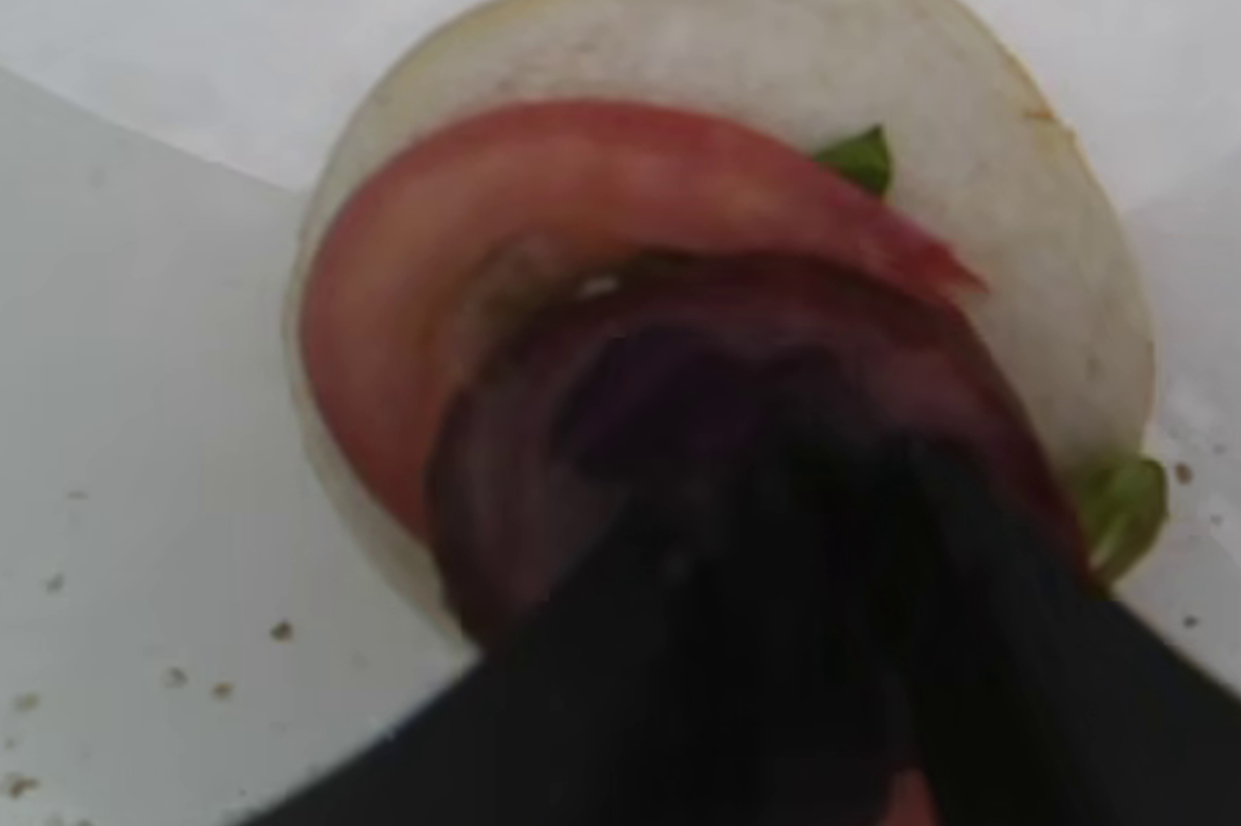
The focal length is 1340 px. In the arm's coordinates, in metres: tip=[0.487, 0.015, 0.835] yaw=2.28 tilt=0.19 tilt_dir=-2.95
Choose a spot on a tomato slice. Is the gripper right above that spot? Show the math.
Tomato slice: at (523, 198)
Where the gripper would land: (827, 541)
Gap right in the picture ≈ -0.027 m
Gap up in the picture ≈ 0.028 m
Picture right, in the arm's axes = (cos(yaw), sin(yaw)) = (cos(2.28), sin(2.28)) = (-0.651, 0.759)
Picture up, in the arm's axes = (-sin(yaw), cos(yaw)) = (-0.759, -0.651)
Move = gap right · picture right + gap up · picture up = -0.027 · (-0.651, 0.759) + 0.028 · (-0.759, -0.651) = (-0.004, -0.039) m
Target = tip + move = (0.487, 0.015) + (-0.004, -0.039) = (0.483, -0.024) m
Distance to move = √((-0.004)² + (-0.039)²) = 0.039 m
Lined up (within 0.02 m)? 0.039 ≥ 0.02, so no
